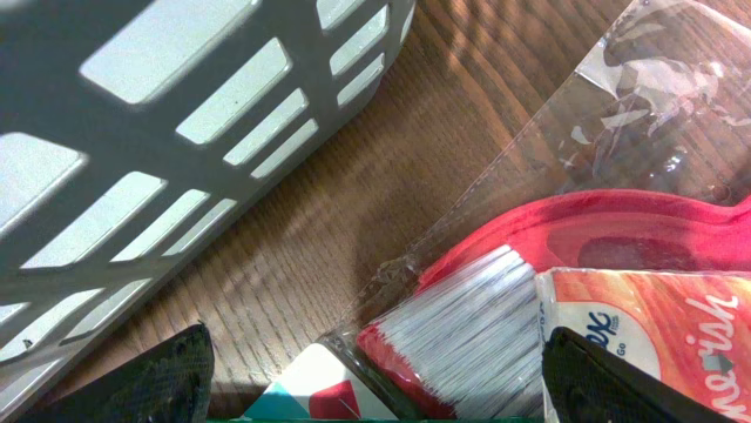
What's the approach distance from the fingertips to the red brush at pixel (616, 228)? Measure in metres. roughly 0.066 metres
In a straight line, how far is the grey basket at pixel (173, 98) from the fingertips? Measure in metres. roughly 0.070 metres
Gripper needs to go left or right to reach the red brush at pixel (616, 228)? right
